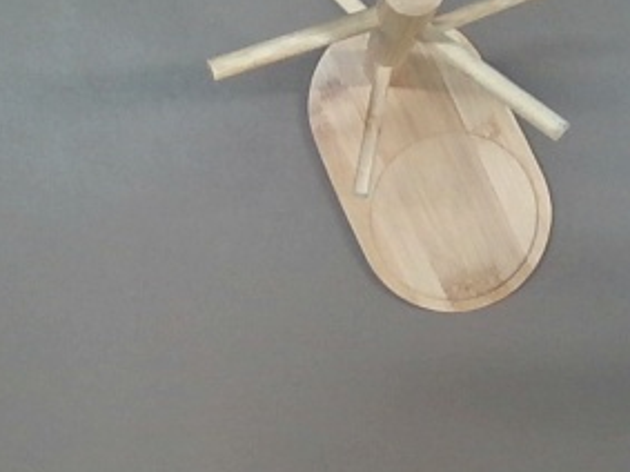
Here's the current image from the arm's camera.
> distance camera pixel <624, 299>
~0.625 m
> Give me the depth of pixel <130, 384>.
~0.638 m
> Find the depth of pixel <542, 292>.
~0.626 m
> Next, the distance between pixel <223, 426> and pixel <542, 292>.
~0.254 m
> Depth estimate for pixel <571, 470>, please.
~0.635 m
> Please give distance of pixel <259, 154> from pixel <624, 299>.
~0.285 m
